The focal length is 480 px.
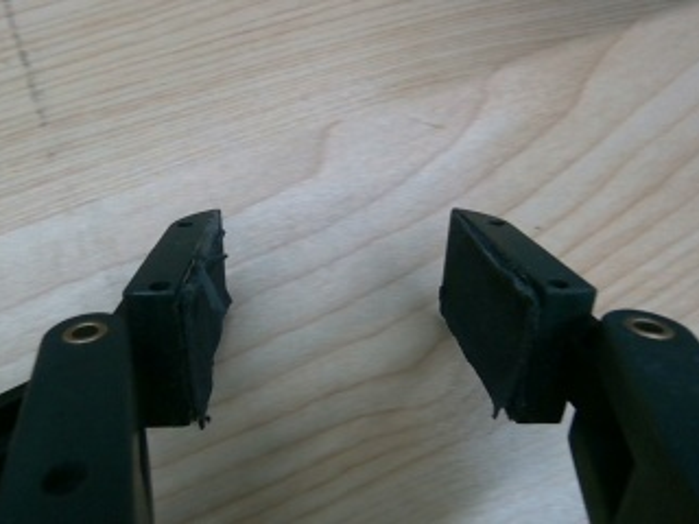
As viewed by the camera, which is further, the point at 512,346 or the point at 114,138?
the point at 114,138

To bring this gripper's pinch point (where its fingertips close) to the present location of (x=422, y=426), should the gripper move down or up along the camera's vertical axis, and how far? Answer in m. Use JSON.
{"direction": "down", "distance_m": 0.040}

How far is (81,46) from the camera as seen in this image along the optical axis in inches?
5.17

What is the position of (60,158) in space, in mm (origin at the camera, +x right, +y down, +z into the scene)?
(-76, -27, 117)

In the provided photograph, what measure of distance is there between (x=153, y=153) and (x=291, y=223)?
0.042m

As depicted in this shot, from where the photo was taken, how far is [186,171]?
12.0 centimetres

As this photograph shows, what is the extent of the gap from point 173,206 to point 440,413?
0.263ft

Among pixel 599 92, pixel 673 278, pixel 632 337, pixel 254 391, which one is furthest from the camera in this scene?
pixel 599 92

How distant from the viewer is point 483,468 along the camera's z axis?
0.338ft

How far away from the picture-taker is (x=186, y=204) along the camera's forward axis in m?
0.117

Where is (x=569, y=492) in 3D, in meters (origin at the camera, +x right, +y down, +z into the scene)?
(0.046, 0.048, 0.104)

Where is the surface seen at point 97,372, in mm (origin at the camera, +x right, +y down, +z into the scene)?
(-33, 15, 59)

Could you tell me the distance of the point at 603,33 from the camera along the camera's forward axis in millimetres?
161

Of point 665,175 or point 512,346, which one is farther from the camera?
point 665,175

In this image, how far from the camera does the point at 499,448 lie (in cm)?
10.5

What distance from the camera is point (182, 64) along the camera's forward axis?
0.134 meters

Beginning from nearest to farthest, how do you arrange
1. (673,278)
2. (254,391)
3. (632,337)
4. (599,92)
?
(632,337)
(254,391)
(673,278)
(599,92)

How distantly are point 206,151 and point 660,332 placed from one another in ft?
0.345

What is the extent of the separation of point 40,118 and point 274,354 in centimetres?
9.1

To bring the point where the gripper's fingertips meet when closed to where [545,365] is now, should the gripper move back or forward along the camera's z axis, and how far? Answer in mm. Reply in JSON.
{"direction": "back", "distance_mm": 31}

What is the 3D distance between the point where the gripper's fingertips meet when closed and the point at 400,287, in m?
0.023

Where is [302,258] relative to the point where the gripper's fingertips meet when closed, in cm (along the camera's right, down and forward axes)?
(-0.6, 0.4, 0.8)

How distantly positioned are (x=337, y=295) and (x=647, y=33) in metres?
0.138

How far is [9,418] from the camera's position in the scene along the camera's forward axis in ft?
0.208

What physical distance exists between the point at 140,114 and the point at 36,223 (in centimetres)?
4.0

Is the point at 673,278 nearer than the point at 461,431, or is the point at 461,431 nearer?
the point at 461,431

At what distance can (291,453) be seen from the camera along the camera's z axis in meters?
0.098
